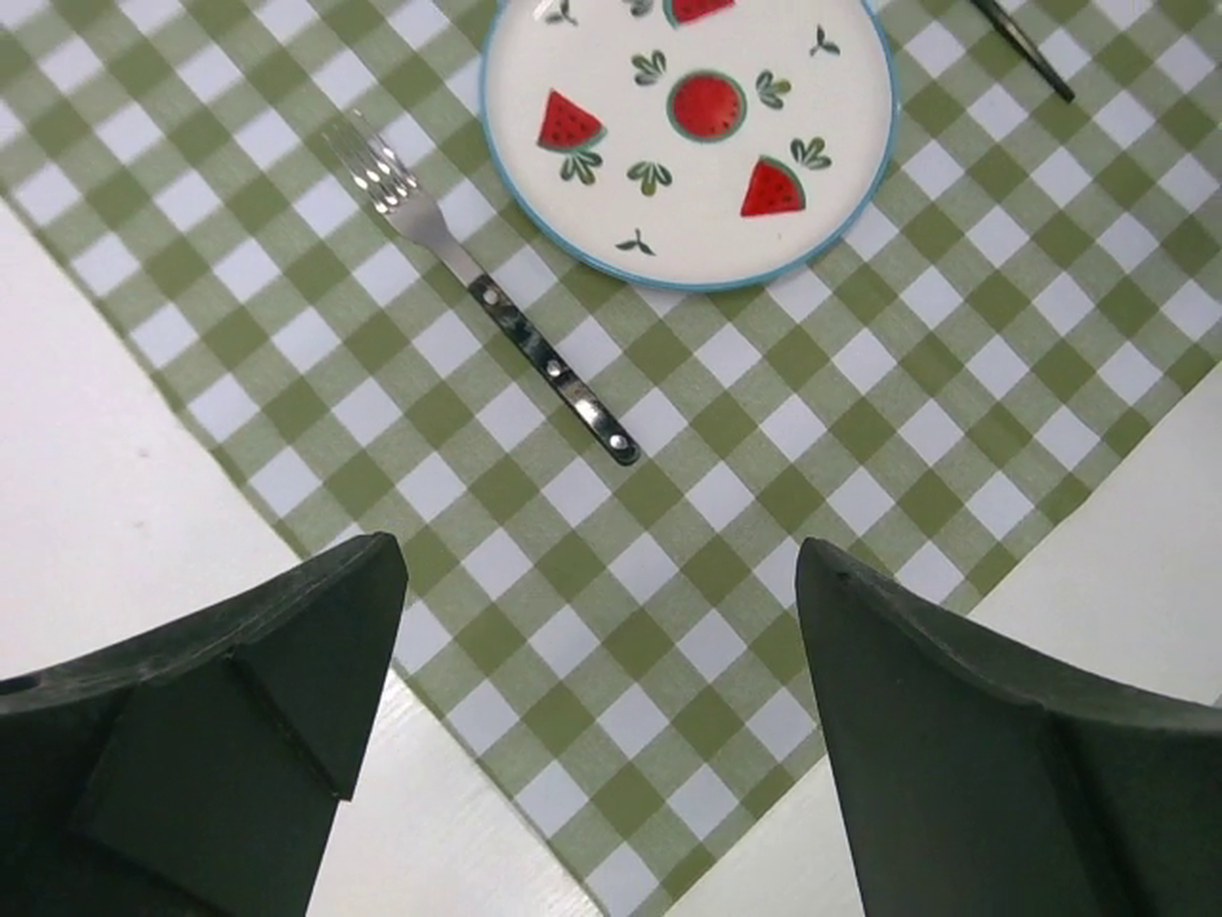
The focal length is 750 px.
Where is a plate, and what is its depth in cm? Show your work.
Pixel: (694, 144)
Edges: (489, 145), (890, 145)
Size in the image = 890 - 489 = 401 px
True size ≈ 19.8 cm
Distance from the camera = focal length × true size / size in the image = 750 × 19.8 / 401 = 37.0 cm
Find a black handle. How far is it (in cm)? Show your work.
Pixel: (520, 329)
Edges: (476, 279), (634, 460)
Size in the image = √((634 - 476)² + (460 - 279)²) = 240 px
True size ≈ 11.5 cm
Distance from the camera = focal length × true size / size in the image = 750 × 11.5 / 240 = 35.9 cm
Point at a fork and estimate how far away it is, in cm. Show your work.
Pixel: (375, 167)
Edges: (340, 125), (617, 461)
Size in the image = √((617 - 340)² + (461 - 125)²) = 435 px
True size ≈ 22.2 cm
Distance from the camera = focal length × true size / size in the image = 750 × 22.2 / 435 = 38.3 cm
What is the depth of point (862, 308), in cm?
37.4
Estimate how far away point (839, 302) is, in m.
0.374
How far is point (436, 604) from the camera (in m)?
0.347
